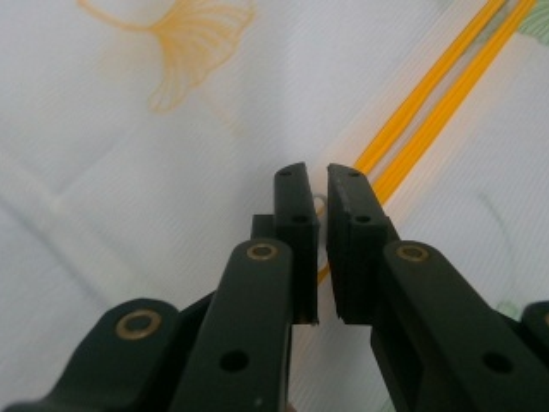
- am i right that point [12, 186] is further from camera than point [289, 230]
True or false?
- true
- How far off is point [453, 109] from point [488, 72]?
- about 0.020 meters
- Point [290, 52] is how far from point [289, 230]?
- about 0.074 meters
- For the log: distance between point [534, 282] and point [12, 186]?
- about 0.159 meters
